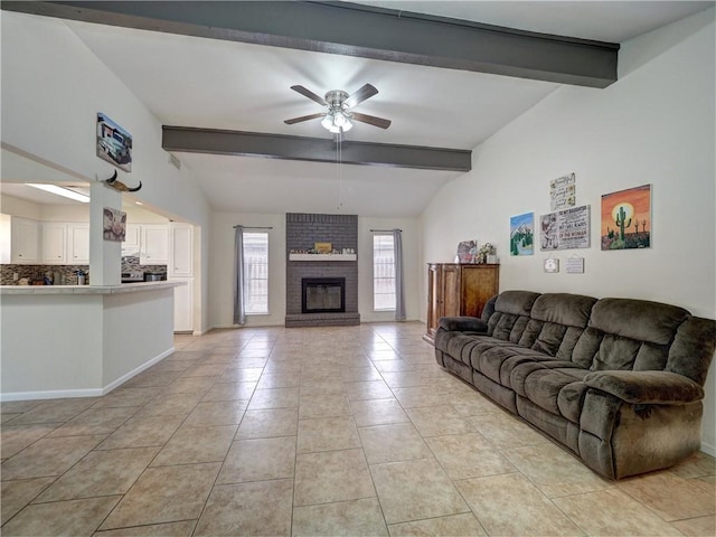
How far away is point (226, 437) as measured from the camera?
223cm

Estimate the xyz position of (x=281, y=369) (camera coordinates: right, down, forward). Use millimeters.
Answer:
(-971, 1283, 3760)

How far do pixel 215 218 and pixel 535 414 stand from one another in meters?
6.63

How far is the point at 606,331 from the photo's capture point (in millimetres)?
2455

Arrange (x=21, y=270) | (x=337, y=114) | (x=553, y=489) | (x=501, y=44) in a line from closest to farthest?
(x=553, y=489)
(x=501, y=44)
(x=337, y=114)
(x=21, y=270)

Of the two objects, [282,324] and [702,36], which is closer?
[702,36]

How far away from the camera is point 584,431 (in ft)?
6.06

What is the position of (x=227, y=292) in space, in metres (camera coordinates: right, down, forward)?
(-2.90, 0.54, 6.61)

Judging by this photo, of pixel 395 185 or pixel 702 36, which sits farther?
pixel 395 185

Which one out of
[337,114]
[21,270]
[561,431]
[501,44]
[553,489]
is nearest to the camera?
[553,489]

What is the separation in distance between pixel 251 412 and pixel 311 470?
101 centimetres

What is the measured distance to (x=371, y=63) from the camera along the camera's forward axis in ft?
9.11

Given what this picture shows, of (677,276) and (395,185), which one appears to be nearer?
(677,276)

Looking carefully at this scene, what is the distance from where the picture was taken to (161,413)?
259cm

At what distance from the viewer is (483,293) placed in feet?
14.3

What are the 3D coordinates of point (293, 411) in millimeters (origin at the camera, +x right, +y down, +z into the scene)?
(-575, 1275, 2652)

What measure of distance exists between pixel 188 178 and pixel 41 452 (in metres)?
4.26

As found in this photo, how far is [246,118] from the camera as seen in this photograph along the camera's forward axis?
12.6 feet

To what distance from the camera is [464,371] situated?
10.5 feet

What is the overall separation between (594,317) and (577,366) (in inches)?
17.9

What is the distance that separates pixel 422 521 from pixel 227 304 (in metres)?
6.08

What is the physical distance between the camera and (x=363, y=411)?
2.64m

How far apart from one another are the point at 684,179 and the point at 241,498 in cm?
366
